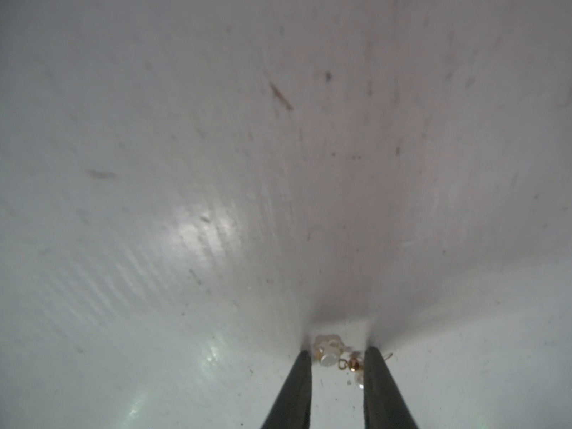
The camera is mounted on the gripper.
Input: Tell me which of point (147, 338) and the table seen at (224, 185) is more distant from the lens.
Output: It's point (147, 338).
Input: depth of point (394, 349)
Output: Roughly 9.1cm.
Input: Seen from the camera, which is farther off, point (182, 355) or point (122, 263)?
Output: Point (182, 355) is the more distant one.
